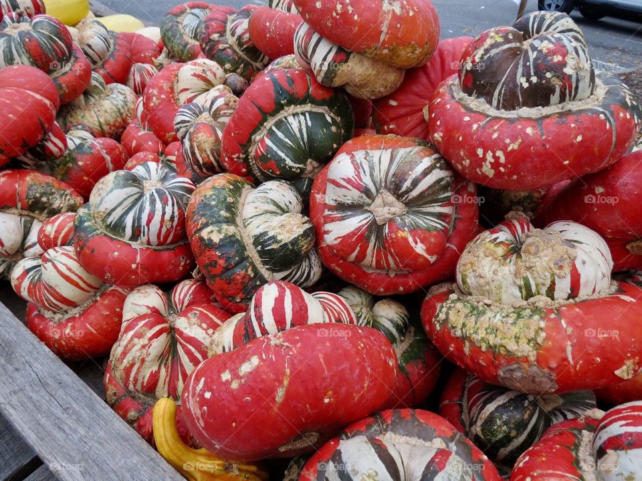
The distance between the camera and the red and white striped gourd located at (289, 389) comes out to 62.6 centimeters.
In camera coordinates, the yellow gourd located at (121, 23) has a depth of 174.5 centimeters.
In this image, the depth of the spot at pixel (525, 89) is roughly 71.1 centimeters.
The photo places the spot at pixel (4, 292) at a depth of 97.1 centimeters.
